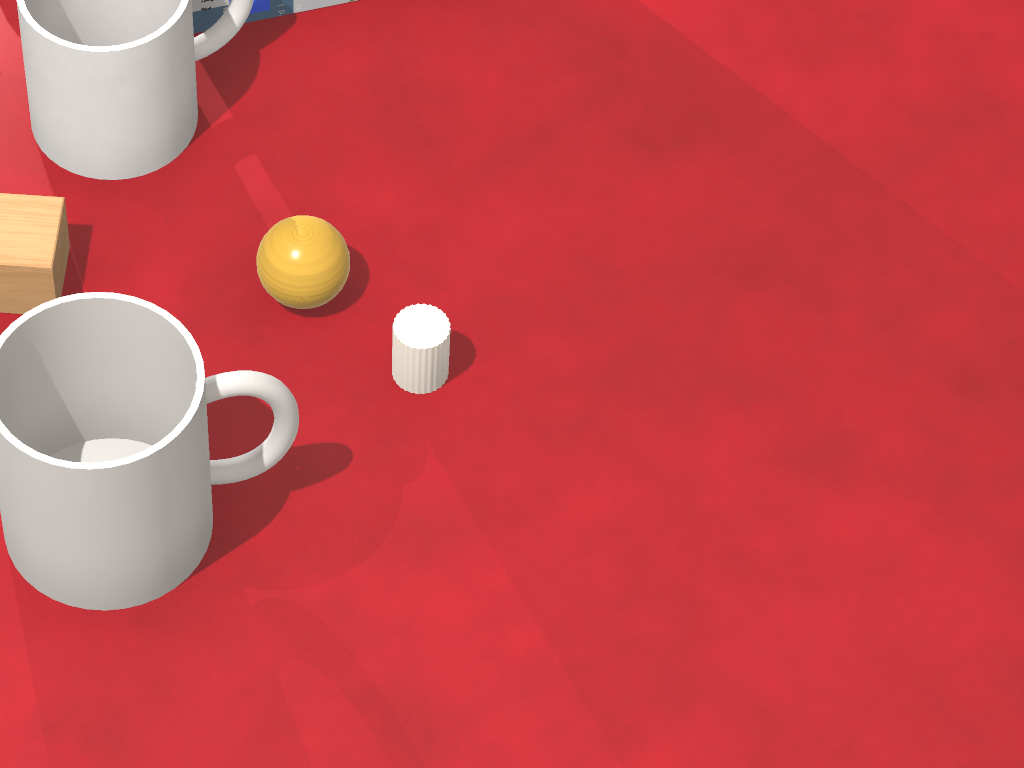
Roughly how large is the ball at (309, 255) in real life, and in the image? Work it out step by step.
Physical size ~ 3.9 cm
Edges: (270, 294), (336, 229)
Size in pixels = sqrt((336 - 270)**2 + (294 - 229)**2) = 93 px
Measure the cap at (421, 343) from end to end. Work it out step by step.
Physical size ~ 3.8 cm
Edges: (421, 304), (421, 393)
Size in pixels = 393 - 304 = 89 px
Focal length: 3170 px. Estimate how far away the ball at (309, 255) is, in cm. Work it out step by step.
Depth = focal length * physical size / size in pixels = 3170 * 3.9 / 93 = 132.9 cm
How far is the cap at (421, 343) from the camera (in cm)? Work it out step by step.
Depth = focal length * physical size / size in pixels = 3170 * 3.8 / 89 = 135.3 cm
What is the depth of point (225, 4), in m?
1.44
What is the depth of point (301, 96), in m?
1.43
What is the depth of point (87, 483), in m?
1.19
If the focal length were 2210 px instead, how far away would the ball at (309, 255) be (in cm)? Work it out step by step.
Depth = focal length * physical size / size in pixels = 2210 * 3.9 / 93 = 92.7 cm
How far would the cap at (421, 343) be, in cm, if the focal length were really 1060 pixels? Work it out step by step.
Depth = focal length * physical size / size in pixels = 1060 * 3.8 / 89 = 45.3 cm
